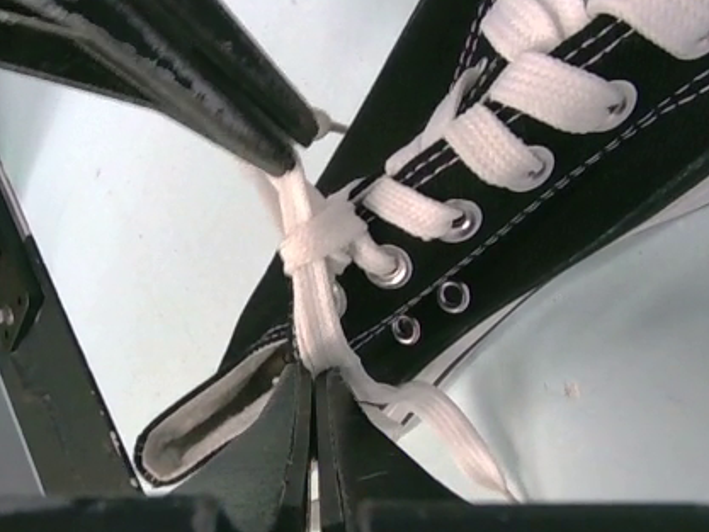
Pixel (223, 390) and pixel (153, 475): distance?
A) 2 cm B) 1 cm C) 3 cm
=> C
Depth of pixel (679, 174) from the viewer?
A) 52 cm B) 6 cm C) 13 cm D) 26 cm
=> C
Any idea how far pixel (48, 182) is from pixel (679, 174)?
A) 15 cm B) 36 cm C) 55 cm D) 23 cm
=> B
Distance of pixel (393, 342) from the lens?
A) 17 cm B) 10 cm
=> A
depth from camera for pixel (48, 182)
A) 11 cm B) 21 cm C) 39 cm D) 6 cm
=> C
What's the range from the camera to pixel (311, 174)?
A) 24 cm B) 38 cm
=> A
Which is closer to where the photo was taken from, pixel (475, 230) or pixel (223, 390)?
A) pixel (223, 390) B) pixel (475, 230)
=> B
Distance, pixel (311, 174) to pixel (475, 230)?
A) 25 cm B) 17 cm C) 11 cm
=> C
